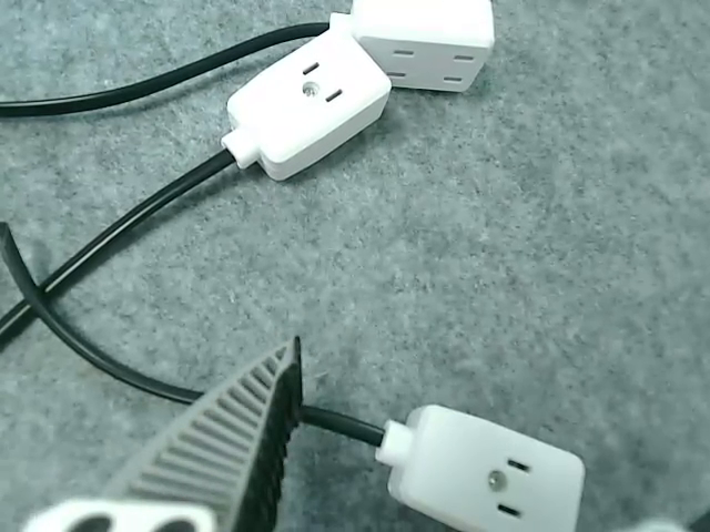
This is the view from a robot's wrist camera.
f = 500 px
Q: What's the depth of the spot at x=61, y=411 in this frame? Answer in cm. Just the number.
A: 13.9
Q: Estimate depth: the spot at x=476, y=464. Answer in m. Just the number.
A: 0.137
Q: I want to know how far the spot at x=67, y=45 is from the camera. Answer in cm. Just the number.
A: 17.3
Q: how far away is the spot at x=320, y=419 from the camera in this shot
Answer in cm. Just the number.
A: 14.4
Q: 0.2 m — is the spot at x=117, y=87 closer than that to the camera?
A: Yes.
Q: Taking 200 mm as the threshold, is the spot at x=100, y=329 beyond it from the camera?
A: No.
